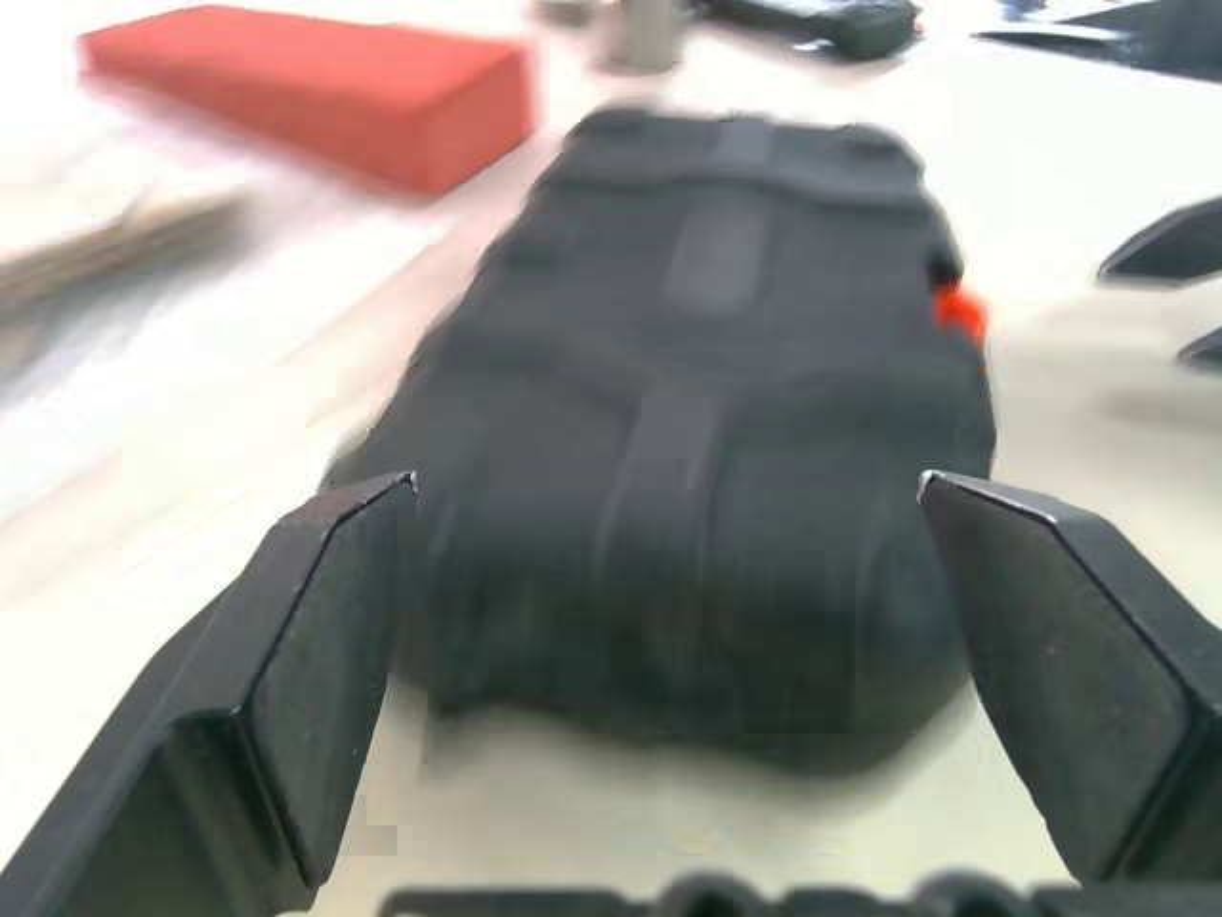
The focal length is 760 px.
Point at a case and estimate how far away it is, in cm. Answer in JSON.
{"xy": [707, 480], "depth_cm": 14.8}
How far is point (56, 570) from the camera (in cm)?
20.0
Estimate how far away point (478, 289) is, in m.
0.211
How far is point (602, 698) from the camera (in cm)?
14.8
